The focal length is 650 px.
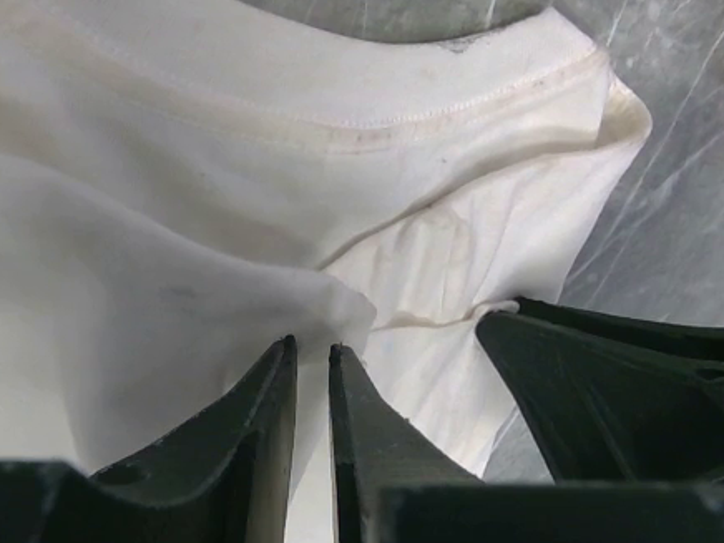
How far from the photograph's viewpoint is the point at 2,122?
0.117m

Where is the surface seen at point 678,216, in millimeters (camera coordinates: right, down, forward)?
(158, -27, 329)

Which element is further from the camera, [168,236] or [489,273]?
[489,273]

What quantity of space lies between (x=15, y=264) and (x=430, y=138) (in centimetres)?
11.5

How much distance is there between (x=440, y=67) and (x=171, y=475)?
0.461 ft

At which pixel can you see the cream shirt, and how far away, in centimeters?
(108,210), 13.3 centimeters

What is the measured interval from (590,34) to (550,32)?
32mm

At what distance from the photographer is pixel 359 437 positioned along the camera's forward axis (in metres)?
0.090

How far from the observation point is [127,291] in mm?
144

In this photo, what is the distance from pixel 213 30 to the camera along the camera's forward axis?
13.7 cm

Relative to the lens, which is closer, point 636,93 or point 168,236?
point 168,236

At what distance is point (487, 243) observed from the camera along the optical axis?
0.699 ft

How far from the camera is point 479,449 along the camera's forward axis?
287 millimetres

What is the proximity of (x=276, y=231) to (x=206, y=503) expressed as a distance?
0.378 feet

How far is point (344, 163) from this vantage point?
0.169m

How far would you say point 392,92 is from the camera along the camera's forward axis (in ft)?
0.567

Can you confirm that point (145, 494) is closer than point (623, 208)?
Yes

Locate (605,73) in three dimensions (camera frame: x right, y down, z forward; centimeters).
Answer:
(7.9, -6.4, 21.3)
